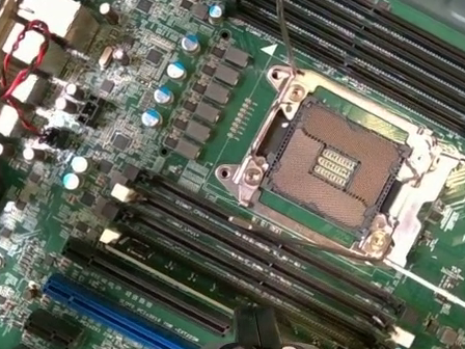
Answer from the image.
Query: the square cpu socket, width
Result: Approximately 5.9 cm
